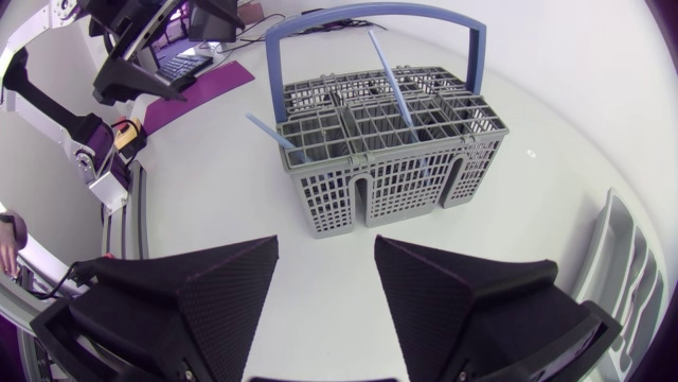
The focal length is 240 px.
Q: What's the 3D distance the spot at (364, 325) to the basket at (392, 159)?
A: Looks like 6.2 inches.
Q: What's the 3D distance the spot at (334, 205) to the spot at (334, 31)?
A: Looks like 33.3 inches.
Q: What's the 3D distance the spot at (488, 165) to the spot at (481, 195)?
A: Looks like 3.1 inches.
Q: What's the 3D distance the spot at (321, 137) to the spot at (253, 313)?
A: Looks like 5.8 inches.
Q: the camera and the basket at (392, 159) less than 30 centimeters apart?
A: yes
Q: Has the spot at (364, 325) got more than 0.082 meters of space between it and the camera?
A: yes
